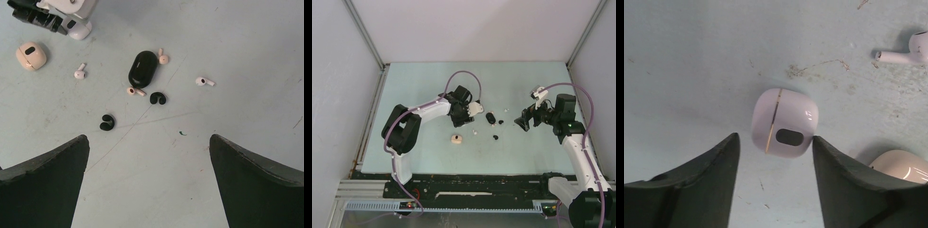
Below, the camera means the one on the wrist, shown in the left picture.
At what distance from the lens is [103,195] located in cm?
31.3

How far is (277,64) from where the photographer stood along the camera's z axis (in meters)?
0.343

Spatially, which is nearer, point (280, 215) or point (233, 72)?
point (280, 215)

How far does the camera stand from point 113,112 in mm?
344

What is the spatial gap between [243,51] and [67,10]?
28.3 cm

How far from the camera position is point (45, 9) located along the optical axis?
0.850 feet

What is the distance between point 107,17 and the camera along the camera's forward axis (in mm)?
390

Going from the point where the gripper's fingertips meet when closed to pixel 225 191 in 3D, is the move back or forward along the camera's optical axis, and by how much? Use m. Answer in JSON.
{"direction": "back", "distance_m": 0.030}

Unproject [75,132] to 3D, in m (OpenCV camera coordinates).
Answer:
(-0.129, 0.031, 0.340)

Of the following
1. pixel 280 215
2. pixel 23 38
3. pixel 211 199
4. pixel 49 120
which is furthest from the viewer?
pixel 23 38

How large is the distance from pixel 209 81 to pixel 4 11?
17.17 inches

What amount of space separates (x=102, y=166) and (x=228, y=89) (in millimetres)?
239

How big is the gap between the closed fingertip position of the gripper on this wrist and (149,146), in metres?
0.179

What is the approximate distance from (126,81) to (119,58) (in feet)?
0.153

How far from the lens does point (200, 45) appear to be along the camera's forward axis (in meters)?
0.361

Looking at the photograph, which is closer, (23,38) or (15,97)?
(15,97)

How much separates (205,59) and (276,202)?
31.4 cm

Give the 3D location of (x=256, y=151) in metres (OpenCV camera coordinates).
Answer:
(0.159, 0.057, 0.312)

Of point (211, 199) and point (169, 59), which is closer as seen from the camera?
point (211, 199)

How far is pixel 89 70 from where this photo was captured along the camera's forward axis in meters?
0.366

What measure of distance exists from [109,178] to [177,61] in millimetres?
226

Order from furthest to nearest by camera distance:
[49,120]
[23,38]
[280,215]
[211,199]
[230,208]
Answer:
[23,38] > [49,120] > [211,199] > [230,208] > [280,215]

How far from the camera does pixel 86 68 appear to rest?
14.46 inches

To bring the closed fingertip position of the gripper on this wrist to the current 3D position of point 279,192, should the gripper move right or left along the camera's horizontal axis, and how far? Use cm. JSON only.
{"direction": "right", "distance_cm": 4.6}

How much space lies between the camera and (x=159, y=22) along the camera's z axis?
0.379 m

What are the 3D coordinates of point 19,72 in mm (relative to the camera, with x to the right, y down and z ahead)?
(-248, -77, 376)

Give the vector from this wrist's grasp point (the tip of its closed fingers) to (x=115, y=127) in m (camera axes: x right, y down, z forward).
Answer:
(-0.057, 0.003, 0.188)
